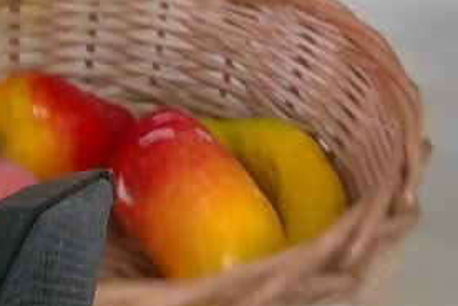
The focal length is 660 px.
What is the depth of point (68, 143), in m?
0.261
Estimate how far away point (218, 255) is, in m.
0.210
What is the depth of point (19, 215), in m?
0.076
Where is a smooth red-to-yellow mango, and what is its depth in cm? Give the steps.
Position in the image: (193, 207)
Endpoints: (140, 242), (237, 161)
Size in the image = √((237 - 140)² + (242 - 161)²) = 126 px
Real size ≈ 4.5 cm
Distance = focal length · real size / size in the image = 660 · 4.5 / 126 = 23.6 cm
